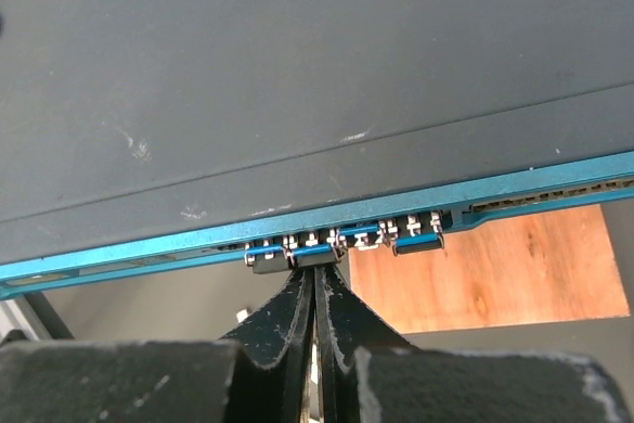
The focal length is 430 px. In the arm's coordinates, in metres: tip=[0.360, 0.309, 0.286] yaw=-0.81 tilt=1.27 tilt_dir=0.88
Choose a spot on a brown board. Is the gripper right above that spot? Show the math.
Brown board: at (538, 268)
Going straight down, the gripper lands at: (314, 261)
Gap right in the image ≈ 0.104 m
Gap up in the image ≈ 0.044 m
Image right, in the arm's axes = (cos(yaw), sin(yaw)) = (cos(-0.81), sin(-0.81)) = (0.689, -0.724)
Image up, in the arm's axes = (-sin(yaw), cos(yaw)) = (0.724, 0.689)
Move = gap right * image right + gap up * image up = 0.104 * (0.689, -0.724) + 0.044 * (0.724, 0.689) = (0.104, -0.045) m
Target = tip + move = (0.360, 0.309) + (0.104, -0.045) = (0.464, 0.264) m
Length of the move = sqrt(0.104^2 + (-0.045)^2) = 0.113 m
Lined up (within 0.02 m)? 0.113 >= 0.02, so no
